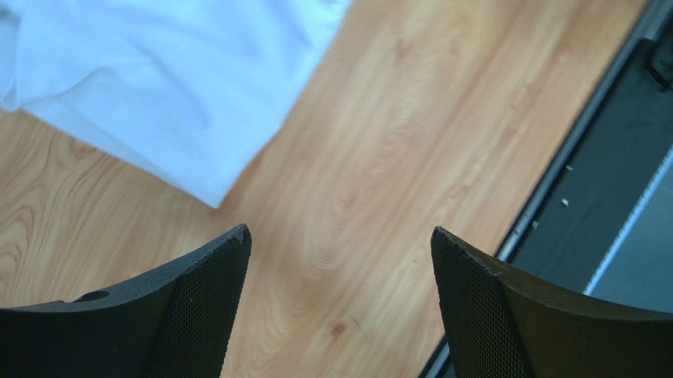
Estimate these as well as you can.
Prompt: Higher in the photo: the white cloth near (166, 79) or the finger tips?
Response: the white cloth near (166, 79)

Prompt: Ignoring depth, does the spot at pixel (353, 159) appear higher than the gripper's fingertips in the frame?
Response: yes

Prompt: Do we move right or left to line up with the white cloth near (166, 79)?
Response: left

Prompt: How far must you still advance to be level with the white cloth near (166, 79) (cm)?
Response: 12.8

